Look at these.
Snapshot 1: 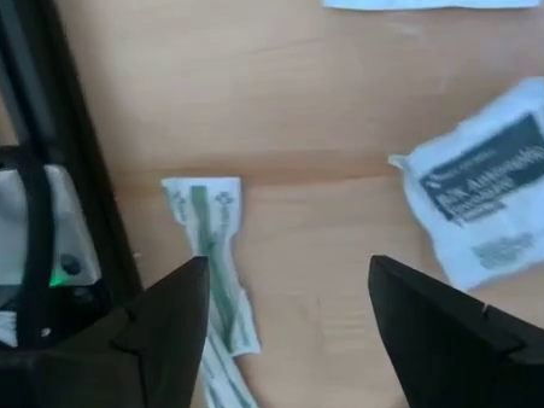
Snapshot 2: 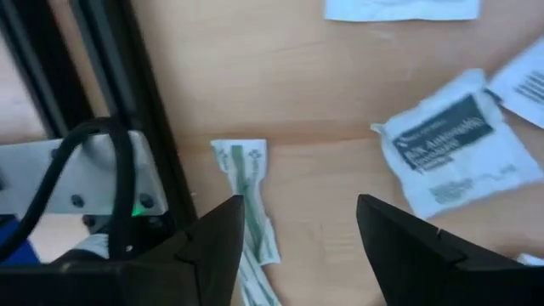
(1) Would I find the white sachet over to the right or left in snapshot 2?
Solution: Right.
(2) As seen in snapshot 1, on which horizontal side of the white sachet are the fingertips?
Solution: Left.
